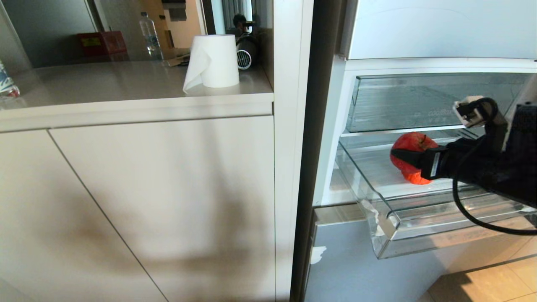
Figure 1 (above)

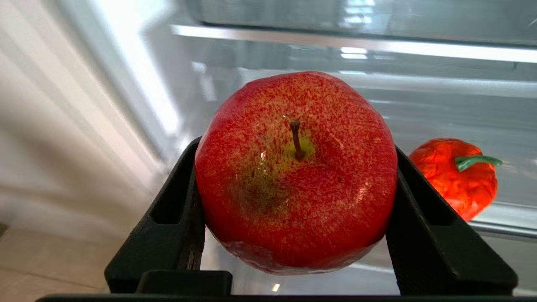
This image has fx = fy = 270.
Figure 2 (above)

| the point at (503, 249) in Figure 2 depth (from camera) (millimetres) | 300 |
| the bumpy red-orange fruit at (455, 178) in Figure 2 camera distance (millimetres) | 218 |
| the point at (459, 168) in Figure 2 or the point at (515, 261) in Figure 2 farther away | point at (515, 261) in Figure 2 |
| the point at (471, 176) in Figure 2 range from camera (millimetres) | 218 |
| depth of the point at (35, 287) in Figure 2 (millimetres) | 1125 |
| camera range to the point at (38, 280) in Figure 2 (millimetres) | 1138 |
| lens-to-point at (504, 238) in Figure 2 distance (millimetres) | 306 |
